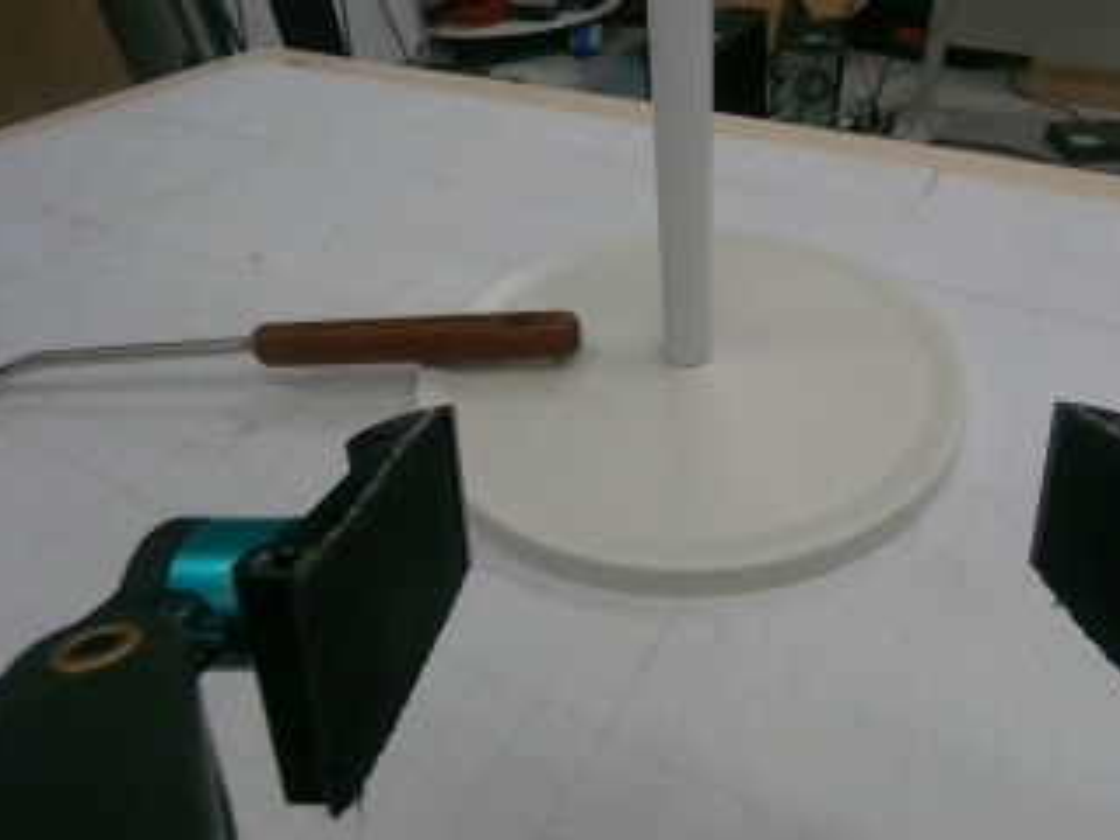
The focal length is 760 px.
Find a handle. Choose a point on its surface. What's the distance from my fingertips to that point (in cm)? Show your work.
Where the fingertips would meet: at (731, 463), depth ≈ 11.2 cm
Handle: at (498, 337), depth ≈ 28.6 cm
Ahead = object depth - fingertip depth = 28.6 - 11.2 = 17.4 cm
Right of the fingertips ≈ -7.4 cm
Down from the fingertips ≈ -3.7 cm
Straight-line distance = √(ahead² + right² + down²) = √(17.4² + (-7.4)² + (-3.7)²) = 19.3 cm
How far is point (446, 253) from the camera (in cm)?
38.8
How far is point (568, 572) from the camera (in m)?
0.231
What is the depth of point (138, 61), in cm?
213.1
